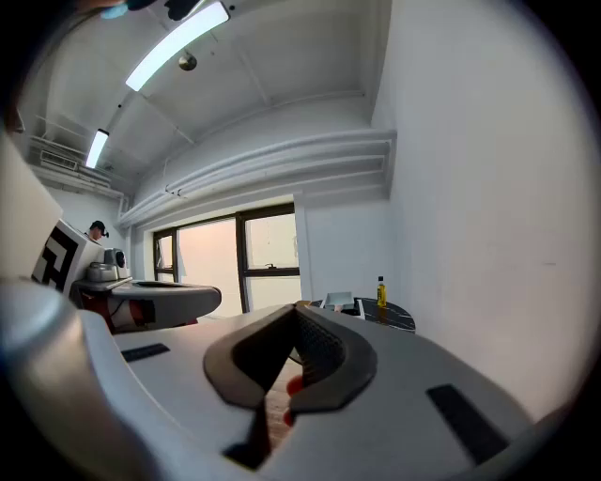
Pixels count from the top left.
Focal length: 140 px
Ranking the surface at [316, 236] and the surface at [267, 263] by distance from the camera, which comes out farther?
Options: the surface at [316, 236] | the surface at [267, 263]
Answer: the surface at [267, 263]
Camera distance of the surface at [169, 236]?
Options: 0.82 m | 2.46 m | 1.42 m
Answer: 2.46 m
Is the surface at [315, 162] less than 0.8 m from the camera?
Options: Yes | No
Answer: No
